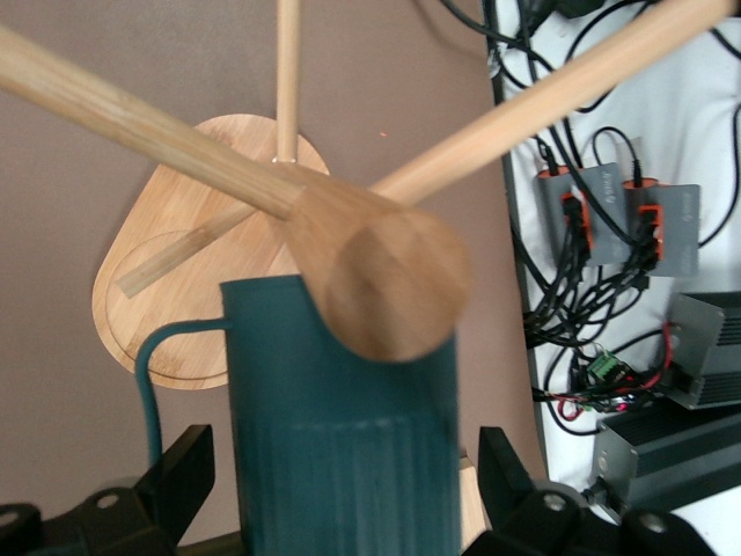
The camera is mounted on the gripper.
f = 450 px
Query: wrist view, how much up or down to line the jaws with the cutting board @ (176, 203)?
a. 10.4 cm down b. 10.4 cm up
Result: b
Query: The cutting board @ (176, 203) is how far from the camera?
a. 56.7 cm b. 17.1 cm c. 31.1 cm d. 9.4 cm
Result: c
Query: Is the target, the cutting board @ (176, 203), left or right of where the fingers are?
a. left b. right
Result: a
